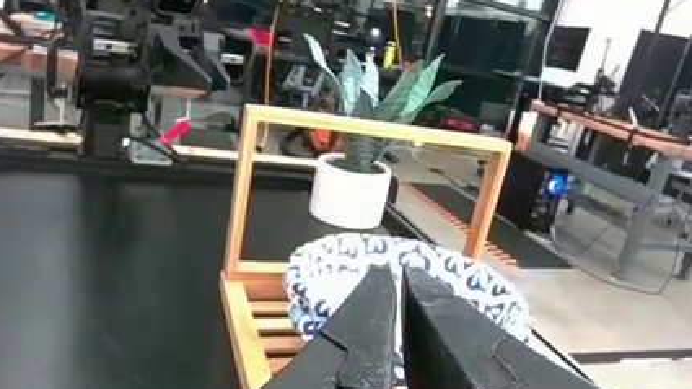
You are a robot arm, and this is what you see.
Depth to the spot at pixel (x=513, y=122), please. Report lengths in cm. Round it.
498 centimeters
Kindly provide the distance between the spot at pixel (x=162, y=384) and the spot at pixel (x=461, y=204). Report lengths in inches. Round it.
170 inches
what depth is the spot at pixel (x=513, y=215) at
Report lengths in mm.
4410 millimeters
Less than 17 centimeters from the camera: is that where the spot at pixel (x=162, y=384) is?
No
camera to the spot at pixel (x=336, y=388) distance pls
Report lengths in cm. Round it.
6 centimeters
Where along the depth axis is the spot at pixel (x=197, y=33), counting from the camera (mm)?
551 millimeters
